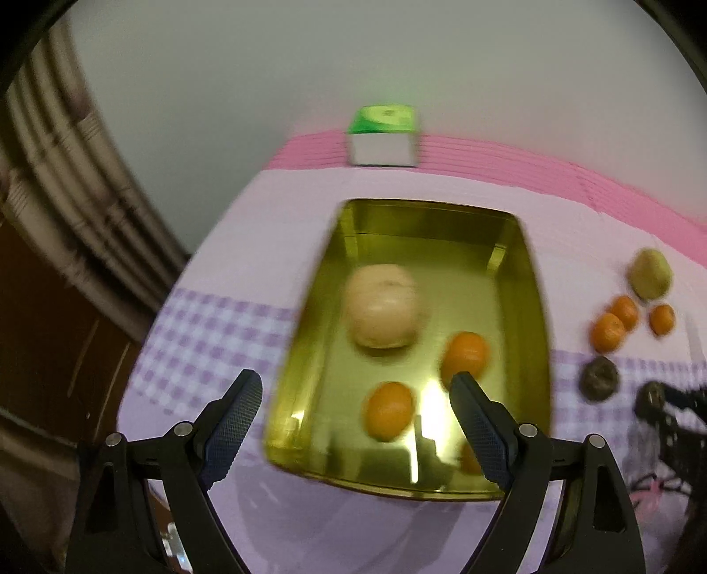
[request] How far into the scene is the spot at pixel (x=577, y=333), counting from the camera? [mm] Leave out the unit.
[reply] 195
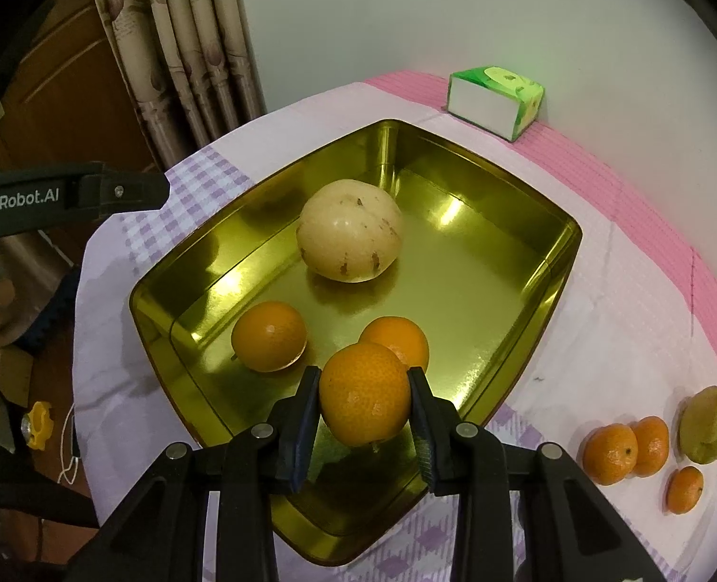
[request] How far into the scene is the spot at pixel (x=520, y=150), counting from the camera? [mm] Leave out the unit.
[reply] 315
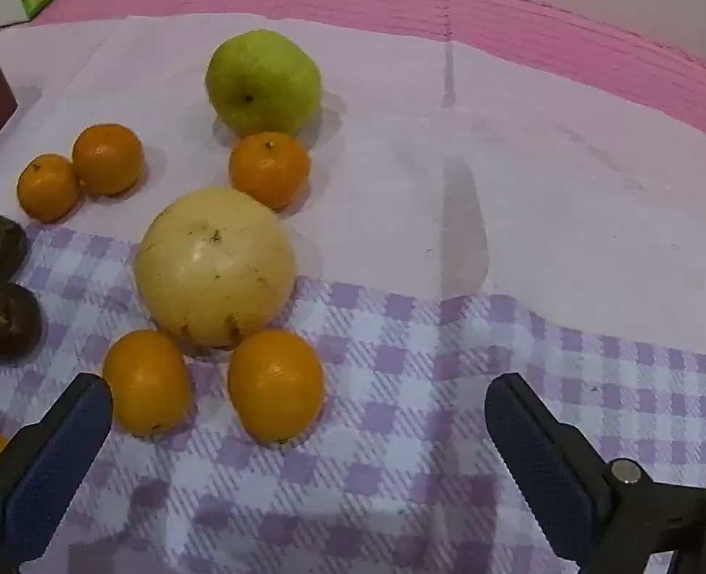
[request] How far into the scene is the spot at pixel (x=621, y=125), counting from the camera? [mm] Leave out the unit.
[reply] 296
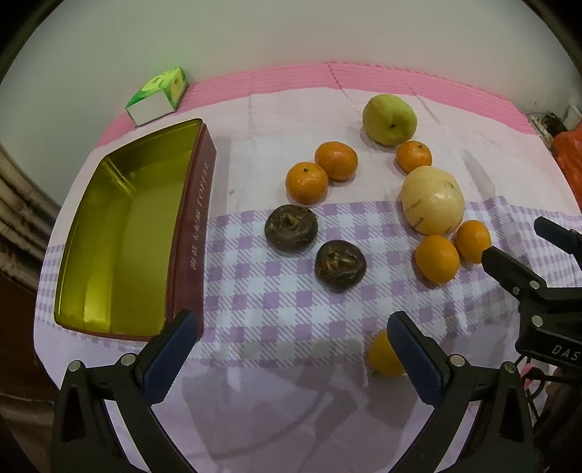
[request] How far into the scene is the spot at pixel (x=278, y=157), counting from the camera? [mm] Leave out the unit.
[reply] 238
